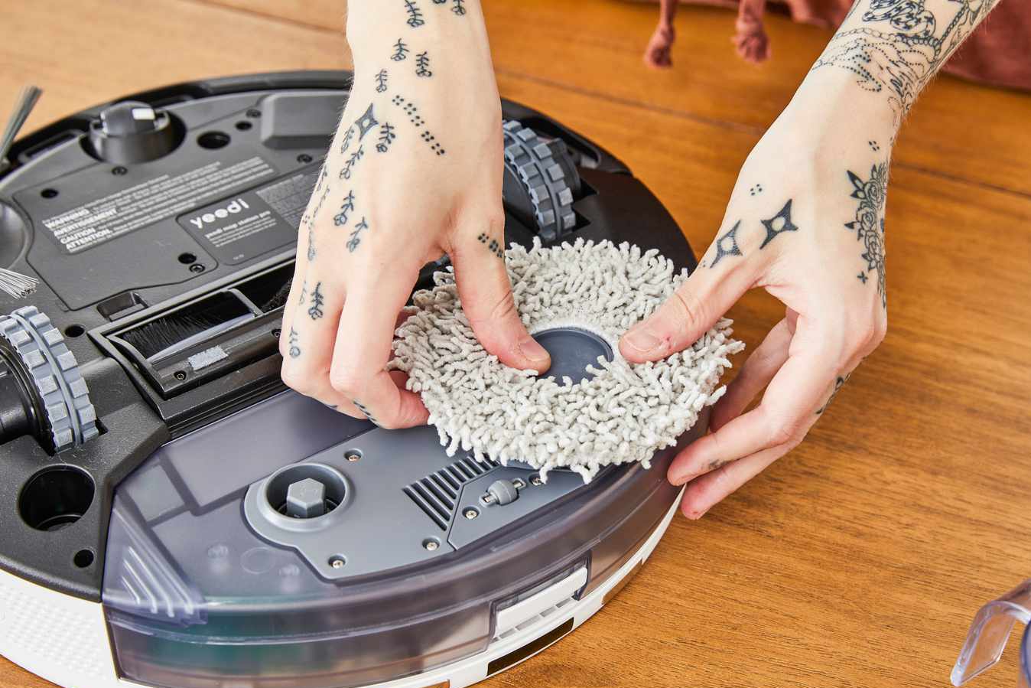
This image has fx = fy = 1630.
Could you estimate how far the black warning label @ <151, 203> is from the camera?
83.2 centimeters
